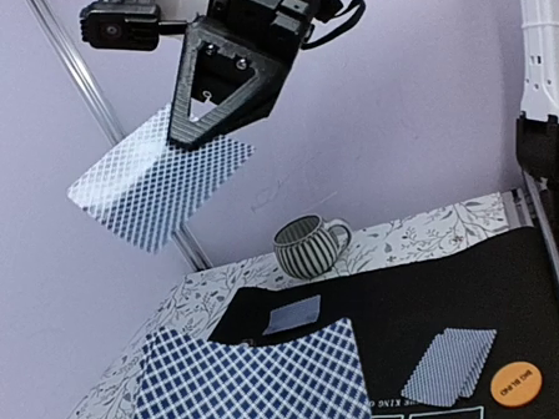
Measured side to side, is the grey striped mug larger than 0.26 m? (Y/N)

N

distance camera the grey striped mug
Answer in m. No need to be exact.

0.65 m

